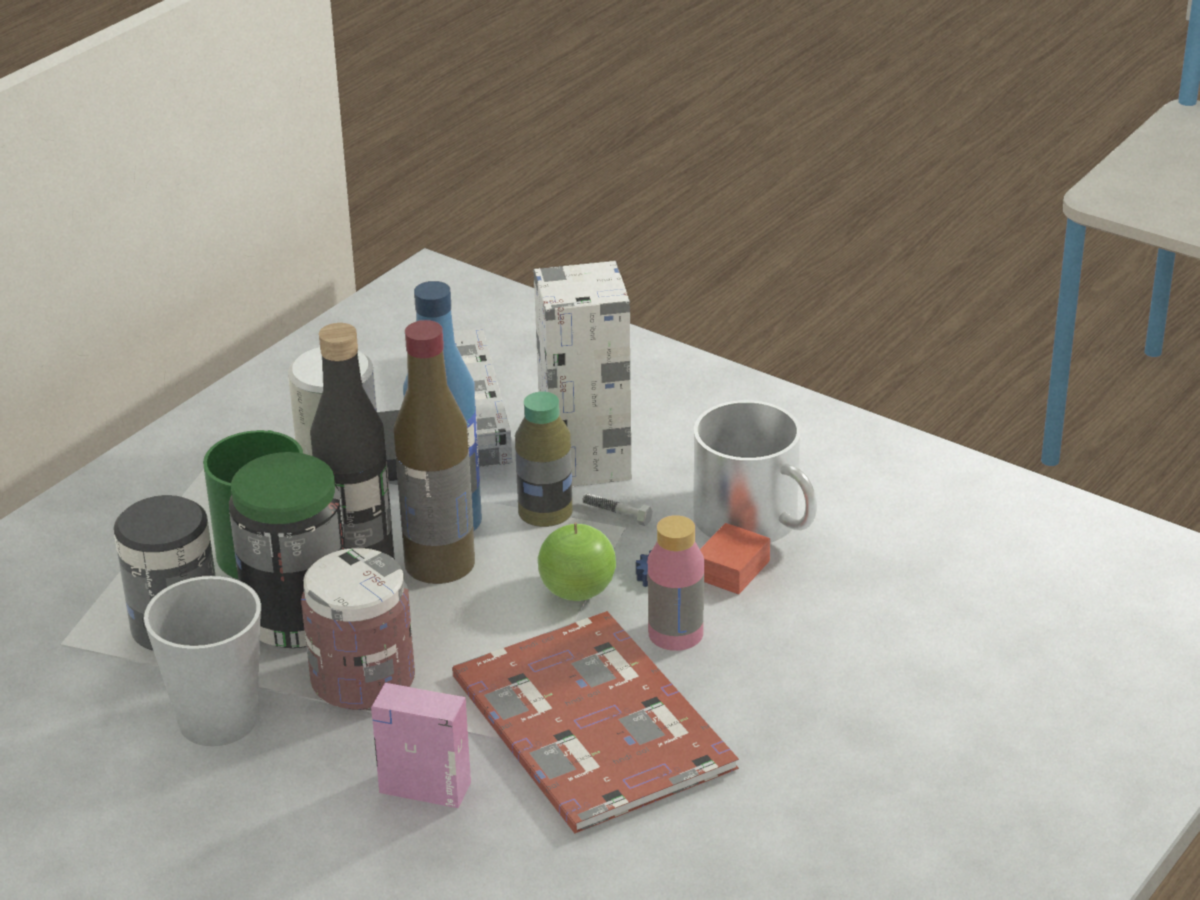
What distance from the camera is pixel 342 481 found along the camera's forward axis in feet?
6.265

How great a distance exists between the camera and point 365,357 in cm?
205.9

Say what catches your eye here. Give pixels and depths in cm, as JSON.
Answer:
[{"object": "cup", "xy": [211, 672], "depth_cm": 175.9}, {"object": "jar", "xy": [283, 535], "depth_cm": 183.3}]

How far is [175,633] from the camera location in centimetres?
181.6

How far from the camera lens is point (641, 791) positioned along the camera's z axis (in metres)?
1.745

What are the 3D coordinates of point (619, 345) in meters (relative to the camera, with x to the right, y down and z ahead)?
(0.017, -0.089, 2.011)

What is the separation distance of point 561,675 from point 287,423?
1.508 ft

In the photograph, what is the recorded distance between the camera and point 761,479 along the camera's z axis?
197.2 cm

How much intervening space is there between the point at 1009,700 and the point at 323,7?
40.13 inches

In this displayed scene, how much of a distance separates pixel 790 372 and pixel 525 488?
1918mm

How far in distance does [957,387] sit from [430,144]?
4.184ft

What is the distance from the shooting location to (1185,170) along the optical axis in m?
3.477

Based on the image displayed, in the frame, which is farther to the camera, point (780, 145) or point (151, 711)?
point (780, 145)

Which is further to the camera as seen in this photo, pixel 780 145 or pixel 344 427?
pixel 780 145

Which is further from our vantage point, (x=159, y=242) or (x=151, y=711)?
(x=159, y=242)

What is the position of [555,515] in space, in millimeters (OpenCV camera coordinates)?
(-38, 56, 2030)

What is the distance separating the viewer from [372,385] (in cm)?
205.2

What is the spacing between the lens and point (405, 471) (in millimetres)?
1916
